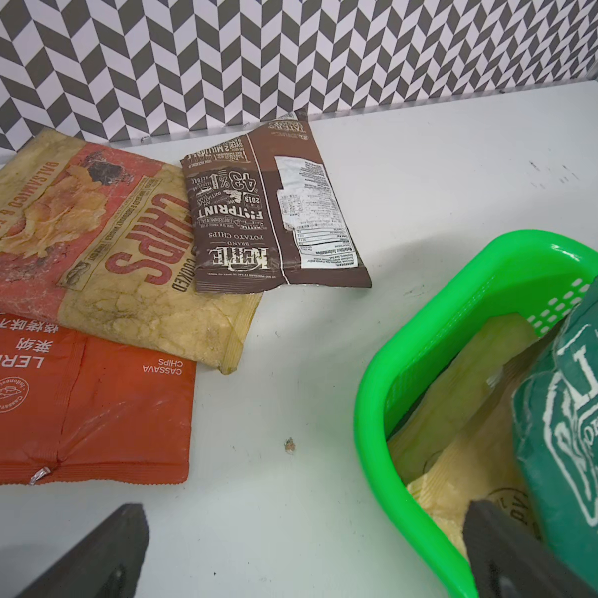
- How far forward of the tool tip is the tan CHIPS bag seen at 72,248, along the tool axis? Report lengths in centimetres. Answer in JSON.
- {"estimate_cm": 21.4}
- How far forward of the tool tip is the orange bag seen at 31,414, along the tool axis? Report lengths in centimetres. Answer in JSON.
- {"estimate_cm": 11.6}
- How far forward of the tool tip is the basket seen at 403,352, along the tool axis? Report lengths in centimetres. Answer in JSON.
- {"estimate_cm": 12.0}
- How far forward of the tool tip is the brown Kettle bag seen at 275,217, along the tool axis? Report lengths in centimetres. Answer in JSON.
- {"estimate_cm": 27.4}
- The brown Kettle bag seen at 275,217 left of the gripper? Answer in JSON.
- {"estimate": true}
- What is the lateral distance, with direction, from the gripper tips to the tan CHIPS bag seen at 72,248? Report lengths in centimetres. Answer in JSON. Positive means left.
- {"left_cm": 18.1}
